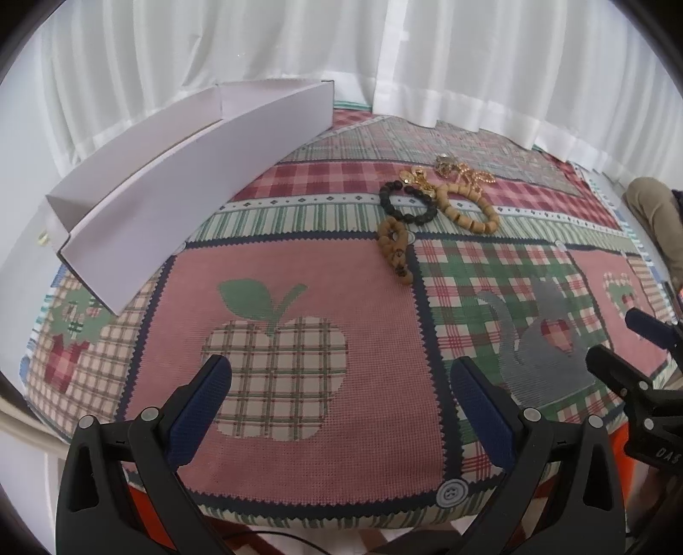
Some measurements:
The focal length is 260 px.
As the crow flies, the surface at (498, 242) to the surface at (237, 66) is six hundred fifty-nine millimetres.
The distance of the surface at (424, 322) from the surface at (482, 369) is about sixty-two millimetres.
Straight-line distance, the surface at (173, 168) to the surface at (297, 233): one hundred forty-six millimetres.
